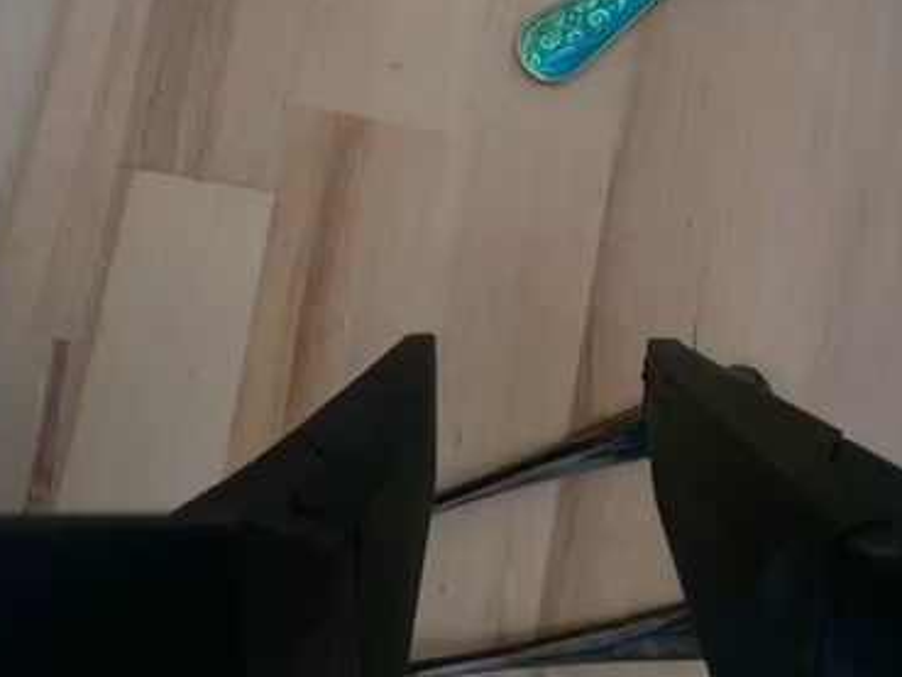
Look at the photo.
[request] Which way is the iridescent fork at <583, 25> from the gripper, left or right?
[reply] Should be right.
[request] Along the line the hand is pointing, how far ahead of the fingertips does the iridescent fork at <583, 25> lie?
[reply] 13.8 cm ahead.
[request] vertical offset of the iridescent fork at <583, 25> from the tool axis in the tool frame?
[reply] Shift 3.7 cm up.
